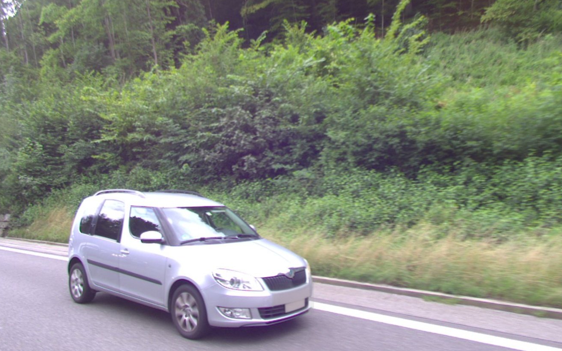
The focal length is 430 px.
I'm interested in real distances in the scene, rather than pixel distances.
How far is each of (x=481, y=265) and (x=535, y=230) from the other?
2.31 meters

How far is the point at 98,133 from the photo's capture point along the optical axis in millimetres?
19307

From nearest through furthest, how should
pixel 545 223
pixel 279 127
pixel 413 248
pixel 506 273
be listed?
1. pixel 506 273
2. pixel 413 248
3. pixel 545 223
4. pixel 279 127

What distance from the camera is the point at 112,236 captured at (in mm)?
5972

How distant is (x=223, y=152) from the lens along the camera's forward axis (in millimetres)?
14600

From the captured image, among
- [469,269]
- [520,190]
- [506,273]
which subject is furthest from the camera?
[520,190]

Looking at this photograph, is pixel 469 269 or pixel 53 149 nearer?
pixel 469 269

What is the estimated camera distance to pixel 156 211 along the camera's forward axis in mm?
7130

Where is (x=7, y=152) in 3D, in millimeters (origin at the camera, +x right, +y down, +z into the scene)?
(-12715, -1042, 19623)

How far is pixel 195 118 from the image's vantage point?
49.4 feet

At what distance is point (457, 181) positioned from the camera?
1009 cm

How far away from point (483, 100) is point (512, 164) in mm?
3192

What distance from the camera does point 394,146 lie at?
1122 centimetres

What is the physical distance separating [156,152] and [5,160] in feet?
25.4

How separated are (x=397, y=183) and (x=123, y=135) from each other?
1270 cm

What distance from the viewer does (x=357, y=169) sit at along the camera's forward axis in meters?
11.6

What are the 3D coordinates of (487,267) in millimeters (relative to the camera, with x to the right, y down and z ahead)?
(3110, 1346, 6388)

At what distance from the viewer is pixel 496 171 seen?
32.0ft

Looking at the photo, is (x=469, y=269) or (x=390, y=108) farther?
(x=390, y=108)

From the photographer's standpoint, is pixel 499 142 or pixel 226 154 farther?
pixel 226 154

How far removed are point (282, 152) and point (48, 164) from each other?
45.3 ft

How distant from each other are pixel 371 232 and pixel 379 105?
12.9 feet

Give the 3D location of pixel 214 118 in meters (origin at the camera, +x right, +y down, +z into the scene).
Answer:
(-2.45, -2.01, 15.68)
